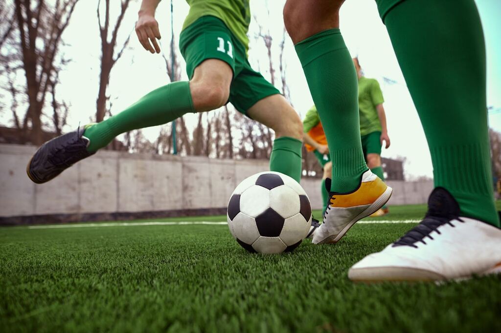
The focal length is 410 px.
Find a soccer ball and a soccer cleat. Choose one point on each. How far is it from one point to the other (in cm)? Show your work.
Soccer ball: at (269, 213), depth ≈ 99.8 cm
Soccer cleat: at (351, 207), depth ≈ 103.2 cm
Gap in the image plane ≈ 20.9 cm
Depth gap = 103.2 - 99.8 = 3.4 cm
Distance = √(gap in the image plane² + depth gap²) = √(20.9² + 3.4²) = 21.2 cm
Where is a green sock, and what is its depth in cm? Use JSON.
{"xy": [336, 104], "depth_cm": 101.6}
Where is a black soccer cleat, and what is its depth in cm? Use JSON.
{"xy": [57, 156], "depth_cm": 132.8}
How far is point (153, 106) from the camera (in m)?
1.263
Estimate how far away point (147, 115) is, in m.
1.274
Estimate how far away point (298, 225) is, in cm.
101.4
